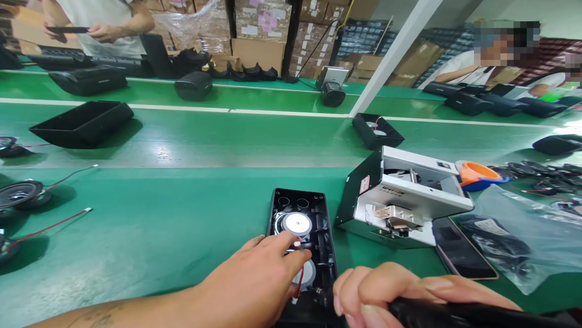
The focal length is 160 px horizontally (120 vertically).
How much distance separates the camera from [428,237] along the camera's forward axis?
256 millimetres

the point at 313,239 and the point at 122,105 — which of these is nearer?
the point at 313,239

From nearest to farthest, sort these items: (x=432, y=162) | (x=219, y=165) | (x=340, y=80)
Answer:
(x=432, y=162), (x=219, y=165), (x=340, y=80)

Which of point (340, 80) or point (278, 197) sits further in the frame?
point (340, 80)

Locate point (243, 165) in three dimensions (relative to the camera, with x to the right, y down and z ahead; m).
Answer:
(-0.122, 0.005, 0.400)

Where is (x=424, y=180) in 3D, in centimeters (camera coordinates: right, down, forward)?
(24.3, 4.2, 31.7)

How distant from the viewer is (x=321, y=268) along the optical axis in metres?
0.233

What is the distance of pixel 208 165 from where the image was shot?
38.6 centimetres

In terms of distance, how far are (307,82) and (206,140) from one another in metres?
1.037

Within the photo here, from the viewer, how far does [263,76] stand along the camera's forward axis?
3.471 ft

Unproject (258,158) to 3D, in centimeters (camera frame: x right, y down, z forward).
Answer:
(-9.3, -2.0, 44.1)

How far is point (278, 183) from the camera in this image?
1.230 ft

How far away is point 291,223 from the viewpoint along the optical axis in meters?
0.256

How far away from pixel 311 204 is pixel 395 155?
189 mm

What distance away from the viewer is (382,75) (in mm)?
641

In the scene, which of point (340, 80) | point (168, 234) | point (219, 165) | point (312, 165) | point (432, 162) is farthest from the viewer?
point (340, 80)

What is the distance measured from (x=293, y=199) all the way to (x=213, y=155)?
282 millimetres

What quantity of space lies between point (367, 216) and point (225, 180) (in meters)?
0.292

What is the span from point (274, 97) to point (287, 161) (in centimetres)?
89.3

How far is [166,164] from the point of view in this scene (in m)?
0.366

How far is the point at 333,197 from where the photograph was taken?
1.203ft

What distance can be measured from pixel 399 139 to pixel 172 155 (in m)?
0.673

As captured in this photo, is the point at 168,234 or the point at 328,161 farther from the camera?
the point at 328,161
